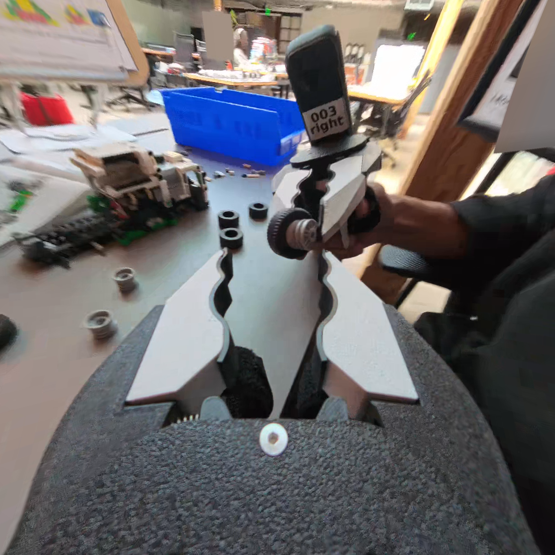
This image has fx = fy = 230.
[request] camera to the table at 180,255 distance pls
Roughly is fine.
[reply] 271 millimeters
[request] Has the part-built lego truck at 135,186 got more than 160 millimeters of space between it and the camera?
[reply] yes
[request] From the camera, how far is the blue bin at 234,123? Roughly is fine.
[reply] 488 millimeters
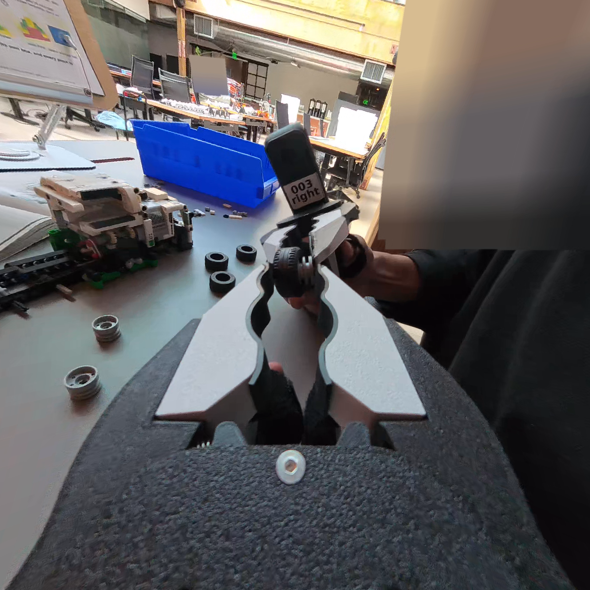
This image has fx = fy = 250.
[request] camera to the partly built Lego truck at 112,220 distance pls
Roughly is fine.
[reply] 246 millimeters
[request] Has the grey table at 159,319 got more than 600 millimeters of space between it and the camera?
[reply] no
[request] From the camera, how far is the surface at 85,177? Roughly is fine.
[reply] 247 millimeters
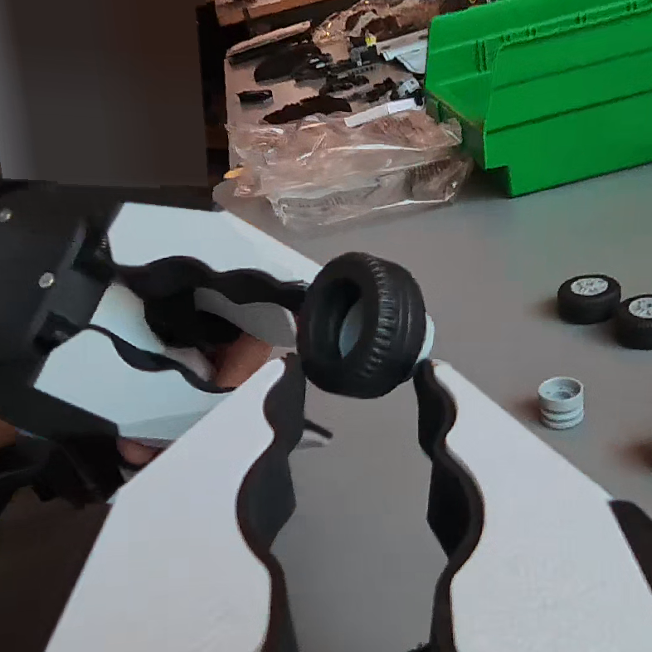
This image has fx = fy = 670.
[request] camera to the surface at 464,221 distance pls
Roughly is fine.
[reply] 487 millimeters
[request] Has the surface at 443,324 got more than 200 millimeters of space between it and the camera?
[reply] yes
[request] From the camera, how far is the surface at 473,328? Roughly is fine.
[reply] 356 millimeters
